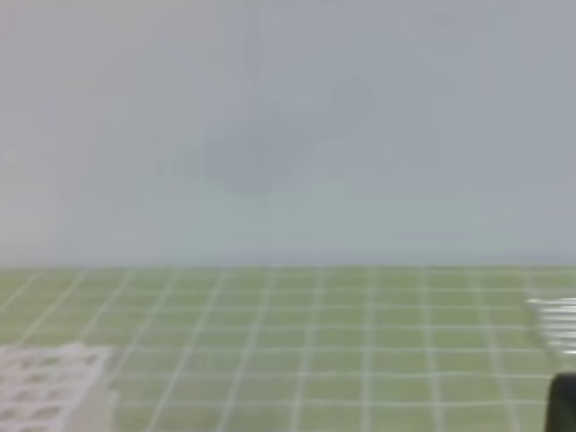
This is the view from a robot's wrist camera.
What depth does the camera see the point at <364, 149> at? Somewhere near 74.1 centimetres.
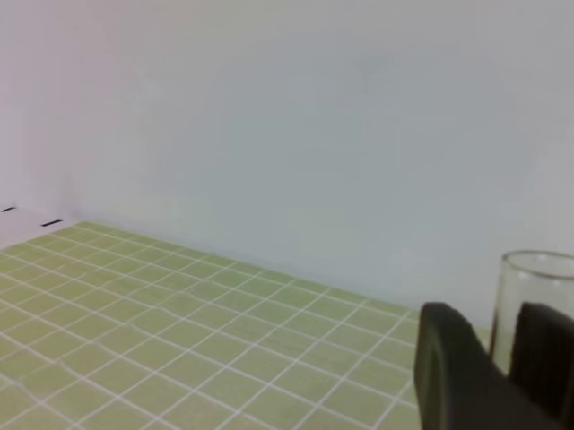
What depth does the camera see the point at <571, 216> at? Somewhere near 45.0 centimetres.
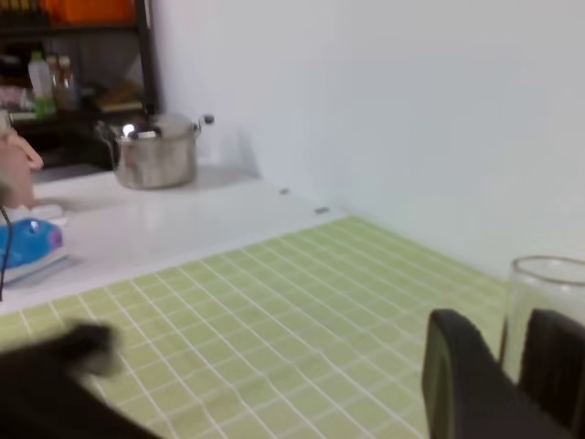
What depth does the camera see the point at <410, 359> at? Somewhere near 65.6 centimetres.
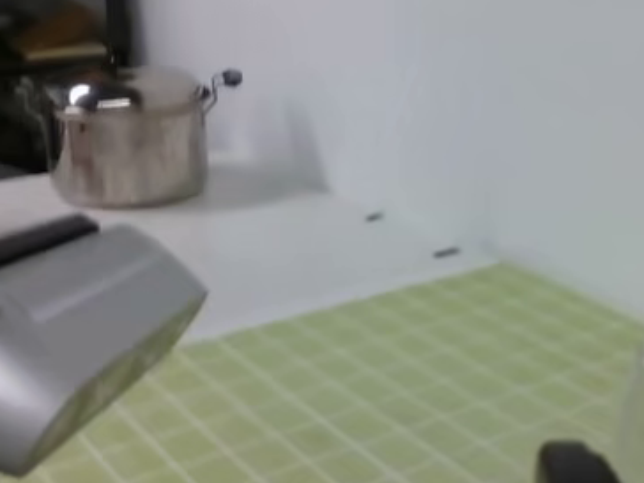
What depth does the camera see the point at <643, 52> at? Somewhere near 92.0 centimetres.
